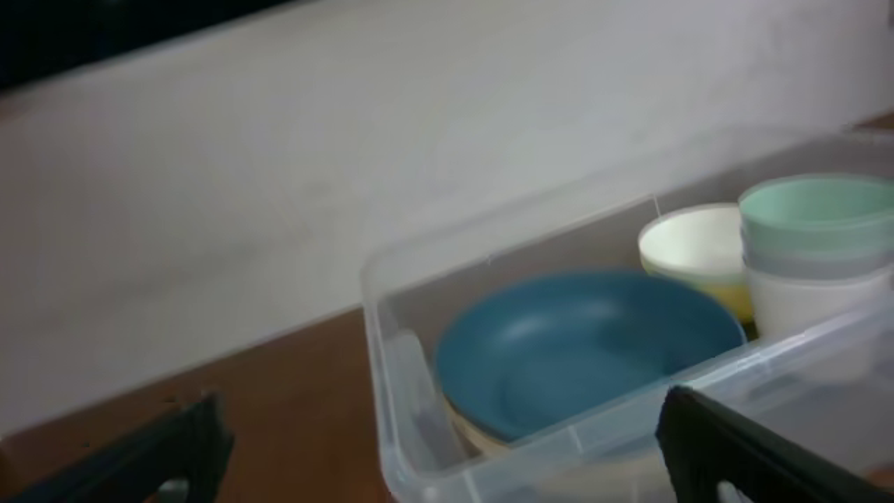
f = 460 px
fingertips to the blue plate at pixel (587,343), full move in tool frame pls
right: 115 millimetres; down: 160 millimetres; forward: 233 millimetres
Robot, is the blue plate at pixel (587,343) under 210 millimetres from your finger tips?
no
